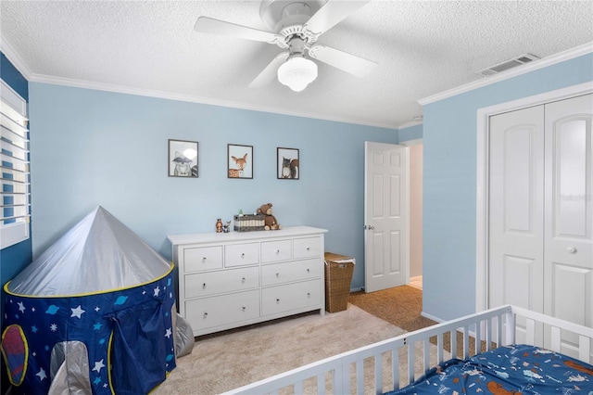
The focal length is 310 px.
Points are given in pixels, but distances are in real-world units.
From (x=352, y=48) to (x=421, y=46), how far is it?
0.47 metres

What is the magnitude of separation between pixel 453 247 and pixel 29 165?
3853 mm

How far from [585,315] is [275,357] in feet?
7.51

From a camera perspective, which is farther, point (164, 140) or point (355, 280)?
point (355, 280)

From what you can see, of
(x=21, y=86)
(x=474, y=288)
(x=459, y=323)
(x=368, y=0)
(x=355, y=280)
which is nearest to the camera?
(x=368, y=0)

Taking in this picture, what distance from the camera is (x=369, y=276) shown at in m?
4.07

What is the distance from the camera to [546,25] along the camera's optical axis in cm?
184

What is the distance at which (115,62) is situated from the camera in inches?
91.4

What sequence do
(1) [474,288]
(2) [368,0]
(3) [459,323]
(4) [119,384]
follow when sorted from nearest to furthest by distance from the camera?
(2) [368,0]
(3) [459,323]
(4) [119,384]
(1) [474,288]

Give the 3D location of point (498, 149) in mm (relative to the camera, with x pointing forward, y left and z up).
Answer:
(2682, -1760, 415)

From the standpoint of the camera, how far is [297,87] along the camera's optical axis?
1647 mm

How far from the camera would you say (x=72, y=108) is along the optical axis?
2697 mm

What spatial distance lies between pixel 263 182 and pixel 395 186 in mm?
1917

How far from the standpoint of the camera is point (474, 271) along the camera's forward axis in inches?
112

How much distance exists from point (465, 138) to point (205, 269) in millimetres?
2698

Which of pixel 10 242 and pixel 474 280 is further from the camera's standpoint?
pixel 474 280

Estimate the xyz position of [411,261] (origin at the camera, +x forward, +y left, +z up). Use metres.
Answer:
(4.80, -1.80, -1.00)

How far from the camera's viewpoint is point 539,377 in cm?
130

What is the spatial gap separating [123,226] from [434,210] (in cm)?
293

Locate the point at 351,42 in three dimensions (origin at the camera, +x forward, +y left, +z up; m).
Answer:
(2.03, -0.36, 1.02)

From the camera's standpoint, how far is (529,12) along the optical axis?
1.71 metres

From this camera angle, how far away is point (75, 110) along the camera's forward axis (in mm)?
2705

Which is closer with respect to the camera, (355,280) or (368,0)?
(368,0)
